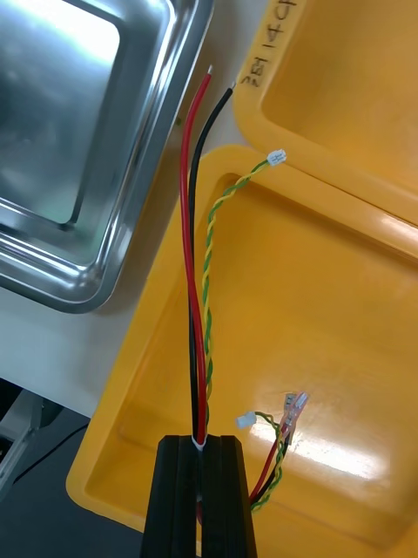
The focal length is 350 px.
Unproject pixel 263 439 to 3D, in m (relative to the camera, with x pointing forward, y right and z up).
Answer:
(0.322, 0.058, -0.152)

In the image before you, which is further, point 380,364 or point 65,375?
point 65,375

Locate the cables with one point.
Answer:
[193, 292]

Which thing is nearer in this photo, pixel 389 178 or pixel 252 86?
pixel 252 86

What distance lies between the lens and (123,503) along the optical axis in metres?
0.287

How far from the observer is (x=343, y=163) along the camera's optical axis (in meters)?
0.179

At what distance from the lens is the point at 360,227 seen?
0.188 metres

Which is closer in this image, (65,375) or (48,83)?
(48,83)

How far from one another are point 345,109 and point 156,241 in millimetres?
162

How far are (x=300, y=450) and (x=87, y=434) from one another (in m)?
0.195

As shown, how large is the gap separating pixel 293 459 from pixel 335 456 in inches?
1.52

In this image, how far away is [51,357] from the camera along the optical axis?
32.0cm

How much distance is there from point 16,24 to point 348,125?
0.234 m

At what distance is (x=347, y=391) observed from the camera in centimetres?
29.5

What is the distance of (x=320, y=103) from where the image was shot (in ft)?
0.744

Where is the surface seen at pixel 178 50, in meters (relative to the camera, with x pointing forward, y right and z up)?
(0.214, -0.014, 0.143)

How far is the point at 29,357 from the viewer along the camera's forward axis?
0.323 m

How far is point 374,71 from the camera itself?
0.217m
